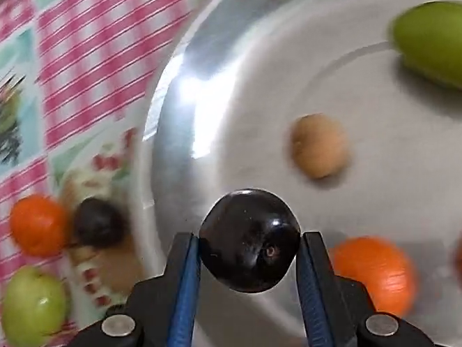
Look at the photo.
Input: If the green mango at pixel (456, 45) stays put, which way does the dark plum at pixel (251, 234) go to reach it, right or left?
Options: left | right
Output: right
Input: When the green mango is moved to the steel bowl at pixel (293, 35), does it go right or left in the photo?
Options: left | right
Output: left
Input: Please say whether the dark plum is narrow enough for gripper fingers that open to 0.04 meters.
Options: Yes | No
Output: Yes
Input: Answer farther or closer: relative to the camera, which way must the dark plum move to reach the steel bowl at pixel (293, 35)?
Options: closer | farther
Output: farther
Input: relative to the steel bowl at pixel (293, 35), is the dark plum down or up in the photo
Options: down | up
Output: down
